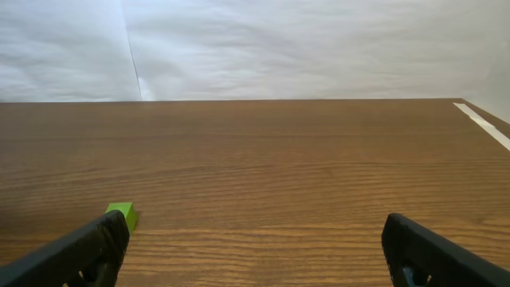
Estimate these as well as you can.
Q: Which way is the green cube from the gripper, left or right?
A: left
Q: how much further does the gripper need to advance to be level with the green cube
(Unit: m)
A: 0.134 meters
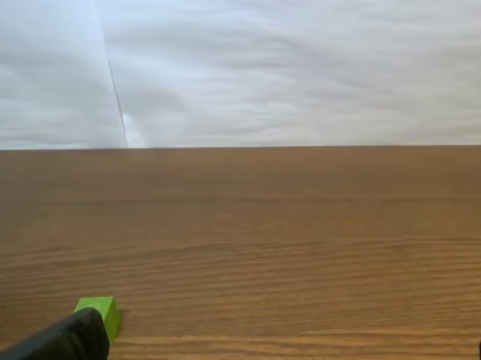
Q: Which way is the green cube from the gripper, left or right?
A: left
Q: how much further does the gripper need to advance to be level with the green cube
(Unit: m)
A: 0.134 meters
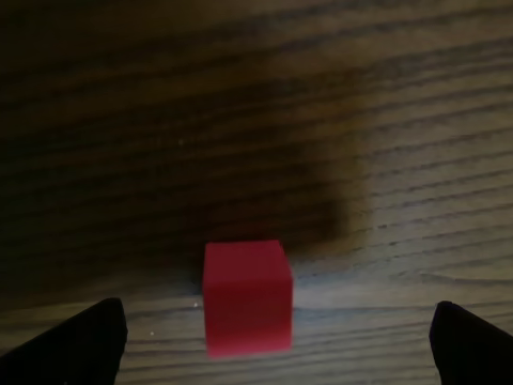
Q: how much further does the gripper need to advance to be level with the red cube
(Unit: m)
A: 0.006 meters
